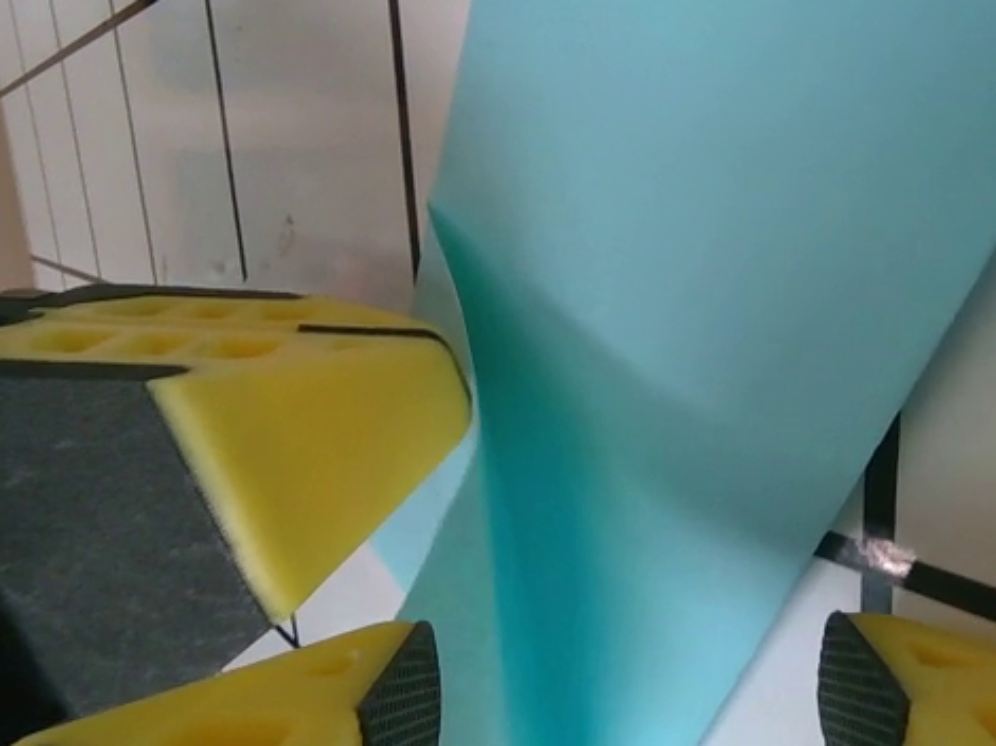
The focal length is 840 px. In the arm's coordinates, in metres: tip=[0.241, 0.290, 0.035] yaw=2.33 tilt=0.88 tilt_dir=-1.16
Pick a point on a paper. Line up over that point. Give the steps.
Paper: at (774, 77)
Going straight down, the gripper lands at: (764, 593)
Error right in the image ≈ 0.001 m
Error up in the image ≈ 0.064 m
Image right, in the arm's axes = (cos(yaw), sin(yaw)) = (cos(2.33), sin(2.33)) = (-0.688, 0.725)
Image up, in the arm's axes = (-sin(yaw), cos(yaw)) = (-0.725, -0.688)
Move = error right · image right + error up · image up = 0.001 · (-0.688, 0.725) + 0.064 · (-0.725, -0.688) = (-0.047, -0.043) m
Target = tip + move = (0.241, 0.290) + (-0.047, -0.043) = (0.194, 0.247) m
Length of the move = √((-0.047)² + (-0.043)²) = 0.064 m
Lined up before moving (within 0.02 m)? 0.064 ≥ 0.02, so no
